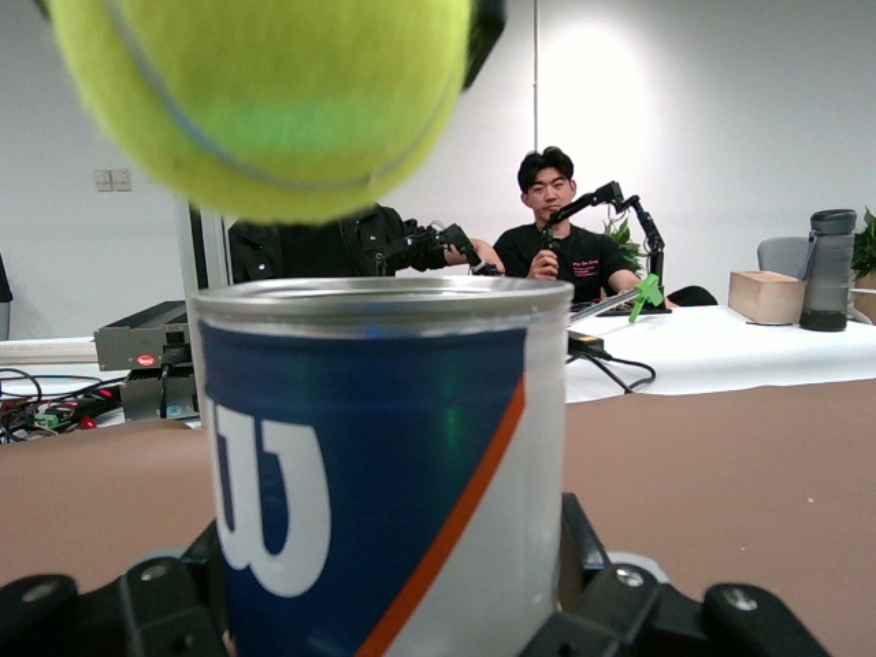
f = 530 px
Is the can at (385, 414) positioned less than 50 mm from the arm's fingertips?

no

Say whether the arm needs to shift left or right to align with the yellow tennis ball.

left

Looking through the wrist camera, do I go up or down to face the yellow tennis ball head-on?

up

